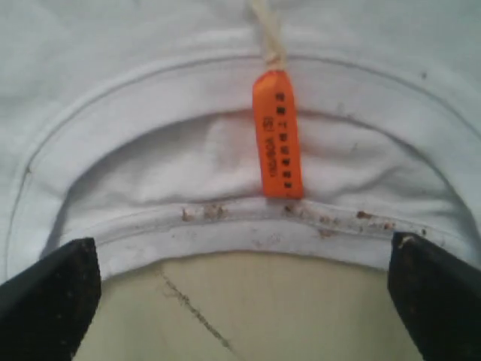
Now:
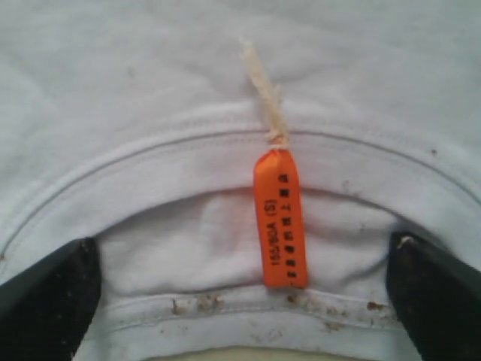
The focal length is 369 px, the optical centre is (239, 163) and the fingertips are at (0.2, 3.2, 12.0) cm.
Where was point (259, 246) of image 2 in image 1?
[258, 160]
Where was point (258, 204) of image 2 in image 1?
[257, 121]
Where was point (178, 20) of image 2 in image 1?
out of view
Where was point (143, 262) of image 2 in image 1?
[155, 176]
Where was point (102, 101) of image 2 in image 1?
[110, 27]
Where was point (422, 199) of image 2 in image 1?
[411, 121]
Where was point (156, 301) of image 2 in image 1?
[167, 209]
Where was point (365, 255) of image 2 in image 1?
[357, 171]
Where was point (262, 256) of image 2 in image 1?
[261, 169]
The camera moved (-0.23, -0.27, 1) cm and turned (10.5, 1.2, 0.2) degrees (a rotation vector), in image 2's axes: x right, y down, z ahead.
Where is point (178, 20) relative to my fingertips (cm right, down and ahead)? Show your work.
Same point in image 1: out of view, so can't triangulate
Depth by eye ~ 10.5 cm
Right of the camera = (x - centre x) * depth / focal length = (178 - 239) * 10.5 / 369 = -1.7 cm
Down from the camera = (y - centre y) * depth / focal length = (20 - 163) * 10.5 / 369 = -4.1 cm
Offset = (right, down, depth) - fingertips = (-1.7, -4.1, 10.5) - (0.2, 3.2, 12.0) = (-1.9, -7.3, -1.5) cm
Is that point where the fingertips would close? no
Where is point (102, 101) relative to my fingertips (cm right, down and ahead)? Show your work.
Same point in image 1: (110, 27)
Lens distortion: small
With the camera's turn undone = (110, 27) rotated by (-10.5, -1.2, -0.2) degrees = (107, 99)
Parallax in x = 107 - 102 = 5 px, too small to triangulate
Depth by eye ~ 11.1 cm
Right of the camera = (x - centre x) * depth / focal length = (102 - 239) * 11.1 / 369 = -4.1 cm
Down from the camera = (y - centre y) * depth / focal length = (101 - 163) * 11.1 / 369 = -1.9 cm
Offset = (right, down, depth) - fingertips = (-4.1, -1.9, 11.1) - (0.2, 3.2, 12.0) = (-4.3, -5.1, -0.9) cm
Is that point where the fingertips would close? no
